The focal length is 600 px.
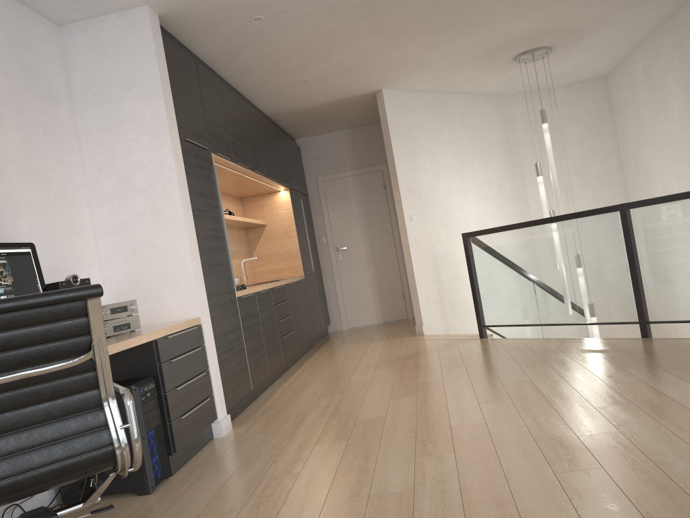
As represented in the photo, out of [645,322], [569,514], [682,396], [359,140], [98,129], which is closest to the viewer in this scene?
[569,514]

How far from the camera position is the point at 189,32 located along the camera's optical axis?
4.18 meters

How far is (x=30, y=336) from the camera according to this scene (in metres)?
1.65

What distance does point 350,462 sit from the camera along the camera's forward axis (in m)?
2.81

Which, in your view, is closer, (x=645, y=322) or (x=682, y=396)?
(x=682, y=396)

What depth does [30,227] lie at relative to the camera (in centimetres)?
315

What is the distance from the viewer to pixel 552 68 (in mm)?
6847

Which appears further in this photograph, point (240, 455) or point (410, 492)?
point (240, 455)

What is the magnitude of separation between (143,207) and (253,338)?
1429 millimetres

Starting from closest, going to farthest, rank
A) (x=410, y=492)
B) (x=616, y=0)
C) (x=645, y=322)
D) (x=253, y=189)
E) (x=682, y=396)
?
(x=410, y=492) → (x=682, y=396) → (x=645, y=322) → (x=616, y=0) → (x=253, y=189)

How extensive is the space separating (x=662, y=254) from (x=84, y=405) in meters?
3.93

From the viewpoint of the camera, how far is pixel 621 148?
299 inches

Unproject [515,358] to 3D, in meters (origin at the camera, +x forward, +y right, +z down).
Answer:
(4.46, 1.28, 0.74)

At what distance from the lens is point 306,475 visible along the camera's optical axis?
8.95 feet

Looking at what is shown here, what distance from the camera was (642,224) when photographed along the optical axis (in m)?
4.32

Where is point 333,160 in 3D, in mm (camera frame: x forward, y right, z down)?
(8177, -161, -1351)

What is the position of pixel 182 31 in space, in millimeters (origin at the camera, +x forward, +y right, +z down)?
(4150, -1130, -1579)

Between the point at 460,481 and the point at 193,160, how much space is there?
106 inches

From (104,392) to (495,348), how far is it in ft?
12.4

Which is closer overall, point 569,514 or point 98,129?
point 569,514

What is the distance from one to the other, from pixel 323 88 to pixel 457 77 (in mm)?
1538

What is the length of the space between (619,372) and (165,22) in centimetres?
364

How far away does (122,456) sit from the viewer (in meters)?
1.79
